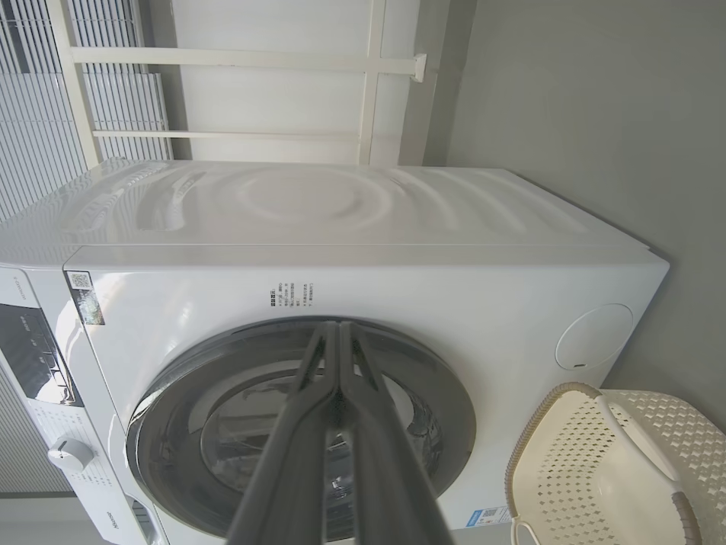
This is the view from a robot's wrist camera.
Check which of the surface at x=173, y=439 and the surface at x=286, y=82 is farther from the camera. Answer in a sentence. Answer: It would be the surface at x=286, y=82.
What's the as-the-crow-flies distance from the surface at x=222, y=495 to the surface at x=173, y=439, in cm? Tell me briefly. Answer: ~17.3 cm
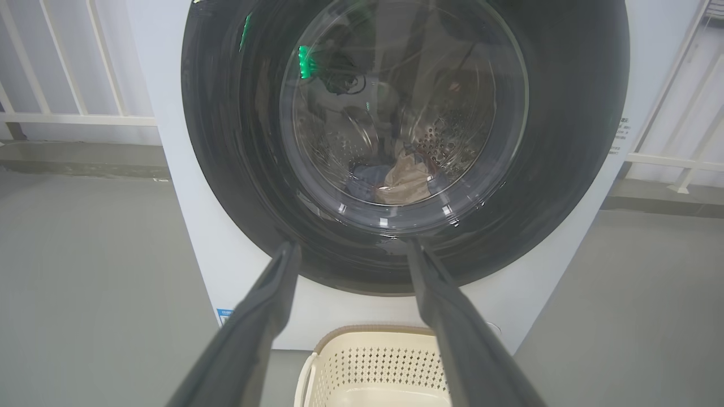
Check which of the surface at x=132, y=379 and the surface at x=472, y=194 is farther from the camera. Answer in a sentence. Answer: It would be the surface at x=132, y=379.
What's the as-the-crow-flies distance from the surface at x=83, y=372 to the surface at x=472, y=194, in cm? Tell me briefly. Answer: ~78.3 cm
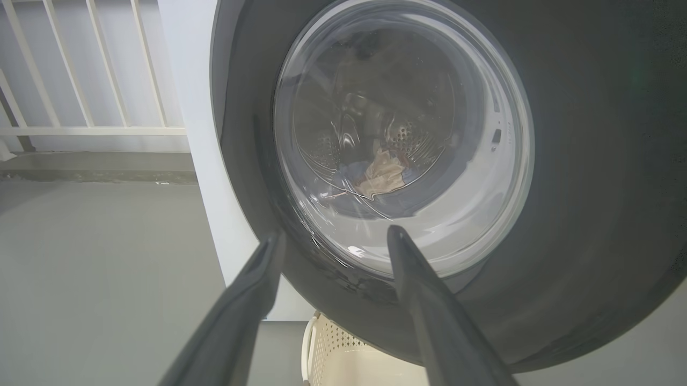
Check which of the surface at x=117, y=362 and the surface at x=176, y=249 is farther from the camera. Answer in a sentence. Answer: It would be the surface at x=176, y=249.
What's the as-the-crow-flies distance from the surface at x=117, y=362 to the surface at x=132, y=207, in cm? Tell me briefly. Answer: ~78.0 cm
